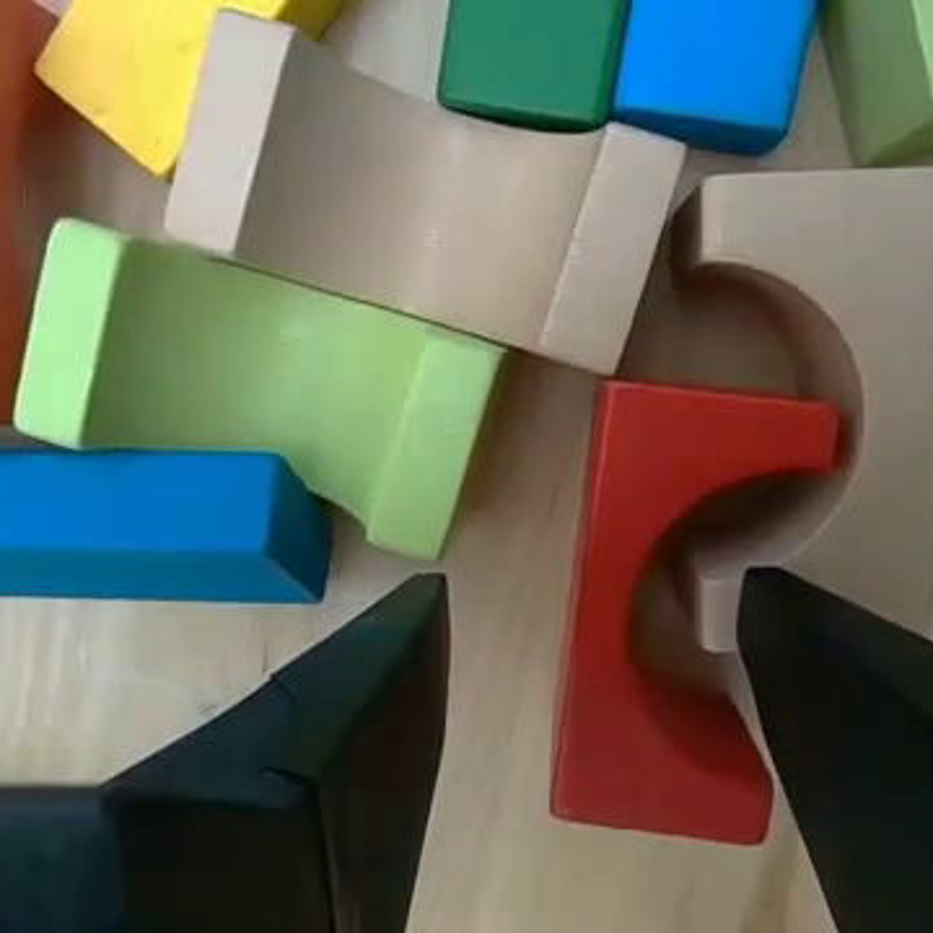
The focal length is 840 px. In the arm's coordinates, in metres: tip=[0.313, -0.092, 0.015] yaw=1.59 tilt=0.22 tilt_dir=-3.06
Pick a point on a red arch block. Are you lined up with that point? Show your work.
Red arch block: pixel (659, 773)
Spot straight below the gripper: (592, 620)
Error right in the picture ≈ 0.008 m
Error up in the picture ≈ -0.016 m
Picture right, in the arm's axes = (cos(yaw), sin(yaw)) = (cos(1.59), sin(1.59)) = (-0.019, 1.000)
Picture up, in the arm's axes = (-sin(yaw), cos(yaw)) = (-1.000, -0.019)
Move = error right × picture right + error up × picture up = 0.008 × (-0.019, 1.000) + (-0.016) × (-1.000, -0.019) = (0.016, 0.008) m
Target = tip + move = (0.313, -0.092) + (0.016, 0.008) = (0.329, -0.084) m
Length of the move = √(0.016² + 0.008²) = 0.018 m
Lined up (within 0.02 m)? 0.018 < 0.02, so yes
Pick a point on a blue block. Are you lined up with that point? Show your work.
Blue block: pixel (711, 50)
Spot straight below the gripper: (592, 620)
Error right in the picture ≈ 0.014 m
Error up in the picture ≈ 0.072 m
Picture right, in the arm's axes = (cos(yaw), sin(yaw)) = (cos(1.59), sin(1.59)) = (-0.019, 1.000)
Picture up, in the arm's axes = (-sin(yaw), cos(yaw)) = (-1.000, -0.019)
Move = error right × picture right + error up × picture up = 0.014 × (-0.019, 1.000) + 0.072 × (-1.000, -0.019) = (-0.072, 0.013) m
Target = tip + move = (0.313, -0.092) + (-0.072, 0.013) = (0.241, -0.079) m
Length of the move = √((-0.072)² + 0.013²) = 0.073 m
Lined up (within 0.02 m)? 0.073 ≥ 0.02, so no
